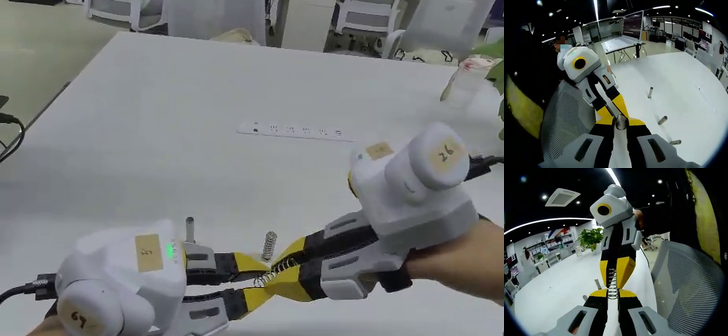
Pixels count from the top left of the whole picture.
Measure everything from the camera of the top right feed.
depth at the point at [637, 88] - 13.5 inches
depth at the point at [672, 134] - 6.5 inches
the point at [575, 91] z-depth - 10.4 inches
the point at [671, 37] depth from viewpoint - 141.6 inches
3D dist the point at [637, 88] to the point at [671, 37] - 242.4 inches
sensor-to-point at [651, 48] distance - 117.9 inches
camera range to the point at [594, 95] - 5.7 inches
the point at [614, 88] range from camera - 5.7 inches
